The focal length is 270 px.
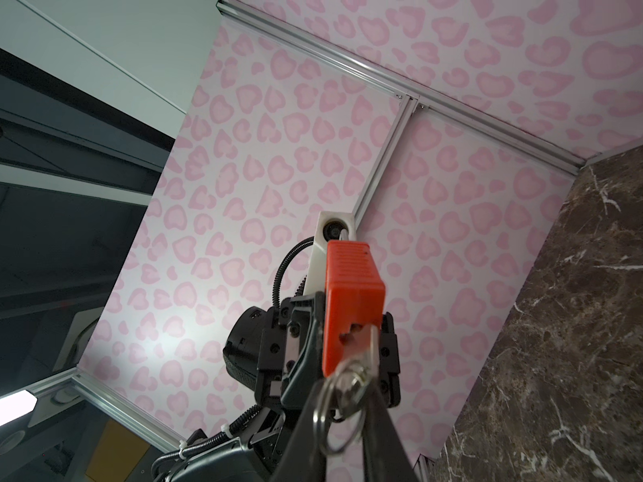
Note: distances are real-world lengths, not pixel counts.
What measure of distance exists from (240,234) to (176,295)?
24.5cm

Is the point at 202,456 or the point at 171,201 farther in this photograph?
the point at 171,201

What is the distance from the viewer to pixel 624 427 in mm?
260

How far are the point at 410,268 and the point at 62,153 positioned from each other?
8.342ft

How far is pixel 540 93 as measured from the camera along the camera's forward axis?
0.465 metres

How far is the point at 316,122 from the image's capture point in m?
0.706

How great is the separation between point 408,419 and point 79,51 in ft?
6.816

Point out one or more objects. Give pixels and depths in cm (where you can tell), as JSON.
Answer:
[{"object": "silver key", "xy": [362, 362], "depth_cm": 8.9}, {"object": "padlock", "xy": [352, 292], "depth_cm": 9.2}, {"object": "key ring", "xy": [336, 417]}]

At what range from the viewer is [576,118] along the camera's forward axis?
46.6 cm

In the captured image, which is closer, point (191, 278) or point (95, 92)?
point (191, 278)

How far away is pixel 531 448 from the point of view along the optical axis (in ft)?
1.168

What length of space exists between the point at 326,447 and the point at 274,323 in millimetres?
139

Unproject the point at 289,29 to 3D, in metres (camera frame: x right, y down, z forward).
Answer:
(-0.077, -0.494, 0.685)

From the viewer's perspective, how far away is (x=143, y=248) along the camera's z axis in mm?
804

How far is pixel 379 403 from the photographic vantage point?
0.077 m

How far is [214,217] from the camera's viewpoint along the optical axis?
76.5 centimetres

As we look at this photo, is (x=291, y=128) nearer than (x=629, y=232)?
No

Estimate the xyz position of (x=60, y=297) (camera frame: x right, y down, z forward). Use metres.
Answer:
(-1.955, 0.402, 2.203)
